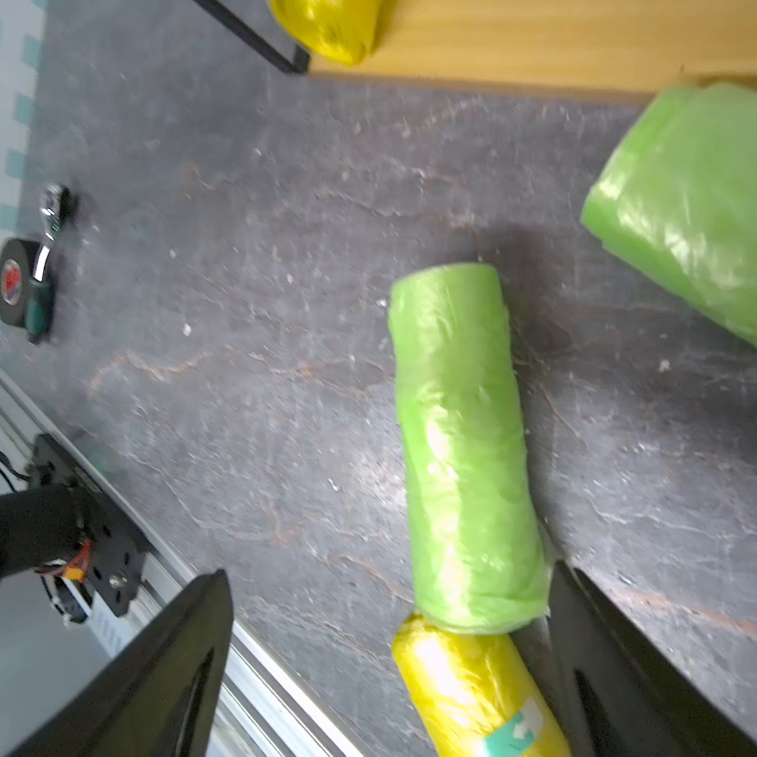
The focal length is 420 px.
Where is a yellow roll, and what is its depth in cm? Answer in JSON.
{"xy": [474, 692], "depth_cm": 16.5}
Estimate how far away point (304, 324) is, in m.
0.27
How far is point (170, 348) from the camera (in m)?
0.34
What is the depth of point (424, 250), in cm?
22.5
